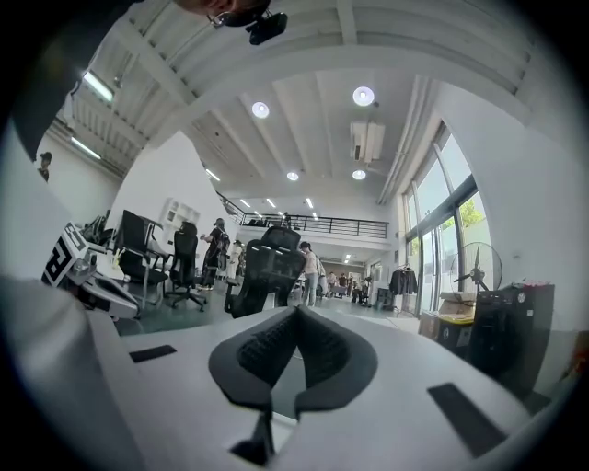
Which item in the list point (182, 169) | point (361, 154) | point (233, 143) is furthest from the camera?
point (233, 143)

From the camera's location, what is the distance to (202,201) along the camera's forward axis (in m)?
3.927

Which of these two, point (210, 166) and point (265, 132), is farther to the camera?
point (210, 166)

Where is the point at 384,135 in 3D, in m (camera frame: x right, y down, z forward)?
(2.866, -3.546, 3.676)

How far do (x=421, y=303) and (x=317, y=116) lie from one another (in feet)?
22.198

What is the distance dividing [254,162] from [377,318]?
855.0cm

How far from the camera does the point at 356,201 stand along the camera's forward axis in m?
6.483

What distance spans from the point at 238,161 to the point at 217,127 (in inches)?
90.83

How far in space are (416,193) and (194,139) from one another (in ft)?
32.760

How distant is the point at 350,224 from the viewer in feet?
20.880

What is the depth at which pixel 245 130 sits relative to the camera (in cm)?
499.8

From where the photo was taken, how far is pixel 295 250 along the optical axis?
3.839 ft

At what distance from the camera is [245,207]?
8.645 m

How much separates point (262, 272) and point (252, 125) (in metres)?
6.495

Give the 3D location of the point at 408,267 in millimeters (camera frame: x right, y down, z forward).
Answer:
(3342, 838, 3659)

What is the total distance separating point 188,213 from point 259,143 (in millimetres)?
4620

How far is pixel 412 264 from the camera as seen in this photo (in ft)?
12.598

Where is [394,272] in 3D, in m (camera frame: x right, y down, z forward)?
(3.028, 1.047, 3.940)

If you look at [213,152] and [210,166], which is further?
[210,166]

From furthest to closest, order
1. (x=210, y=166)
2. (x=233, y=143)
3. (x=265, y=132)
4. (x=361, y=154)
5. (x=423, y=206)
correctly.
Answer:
1. (x=210, y=166)
2. (x=233, y=143)
3. (x=265, y=132)
4. (x=361, y=154)
5. (x=423, y=206)

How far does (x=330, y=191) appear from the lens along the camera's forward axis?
6.870 meters

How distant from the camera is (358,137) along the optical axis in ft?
12.650

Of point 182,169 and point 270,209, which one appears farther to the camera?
point 270,209
